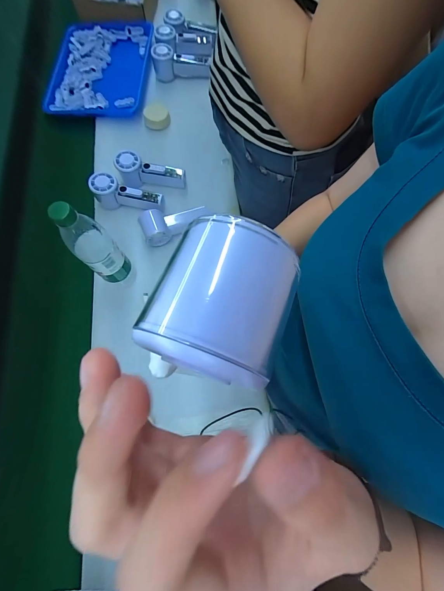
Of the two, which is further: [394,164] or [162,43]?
[162,43]

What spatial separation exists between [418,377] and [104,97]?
0.93 m

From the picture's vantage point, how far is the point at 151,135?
80.5cm

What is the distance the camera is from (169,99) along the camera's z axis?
31.49 inches

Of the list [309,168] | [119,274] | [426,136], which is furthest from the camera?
[119,274]

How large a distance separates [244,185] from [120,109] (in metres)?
0.45

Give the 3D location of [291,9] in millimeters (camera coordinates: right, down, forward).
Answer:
(71, -281, 280)

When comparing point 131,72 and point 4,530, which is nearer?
point 131,72

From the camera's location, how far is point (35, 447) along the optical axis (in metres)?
1.11

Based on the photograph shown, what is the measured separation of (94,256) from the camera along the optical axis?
0.48 m

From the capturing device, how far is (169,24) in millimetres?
794

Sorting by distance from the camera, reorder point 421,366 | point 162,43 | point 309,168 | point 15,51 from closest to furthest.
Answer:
1. point 421,366
2. point 309,168
3. point 162,43
4. point 15,51

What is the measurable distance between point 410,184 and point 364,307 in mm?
78

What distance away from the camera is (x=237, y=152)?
19.93 inches

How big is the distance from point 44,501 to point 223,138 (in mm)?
1405

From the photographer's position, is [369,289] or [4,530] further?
[4,530]

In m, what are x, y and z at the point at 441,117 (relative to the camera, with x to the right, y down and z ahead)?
(0.126, -0.100, 0.151)

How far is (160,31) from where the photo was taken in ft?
2.57

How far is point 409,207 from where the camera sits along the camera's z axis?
0.15 metres

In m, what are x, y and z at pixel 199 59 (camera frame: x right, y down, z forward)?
(-0.057, -0.643, 0.789)

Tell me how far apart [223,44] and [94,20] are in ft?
2.34

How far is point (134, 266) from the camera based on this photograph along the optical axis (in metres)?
0.61

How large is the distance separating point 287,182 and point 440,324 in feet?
1.30
